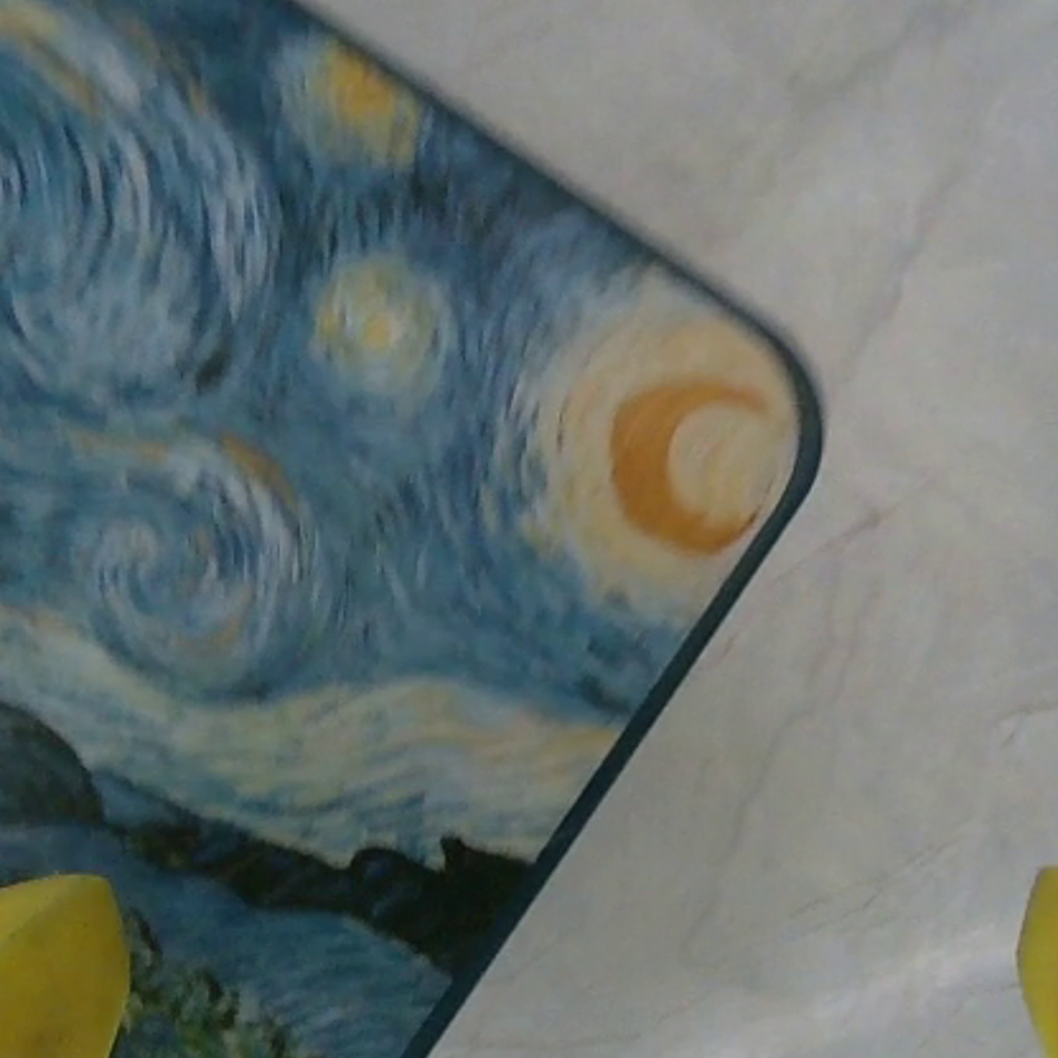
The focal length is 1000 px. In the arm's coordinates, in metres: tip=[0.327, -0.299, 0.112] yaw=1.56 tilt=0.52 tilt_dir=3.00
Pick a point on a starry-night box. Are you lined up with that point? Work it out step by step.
Starry-night box: at (222, 441)
Where the gripper would land: (559, 878)
Gap right in the picture ≈ -0.037 m
Gap up in the picture ≈ 0.048 m
Picture right, in the arm's axes = (cos(yaw), sin(yaw)) = (cos(1.56), sin(1.56)) = (0.011, 1.000)
Picture up, in the arm's axes = (-sin(yaw), cos(yaw)) = (-1.000, 0.011)
Move = gap right × picture right + gap up × picture up = -0.037 × (0.011, 1.000) + 0.048 × (-1.000, 0.011) = (-0.048, -0.036) m
New position = tip + move = (0.327, -0.299) + (-0.048, -0.036) = (0.279, -0.335) m
Length of the move = √((-0.048)² + (-0.036)²) = 0.060 m
Lined up (within 0.02 m)? 0.060 ≥ 0.02, so no
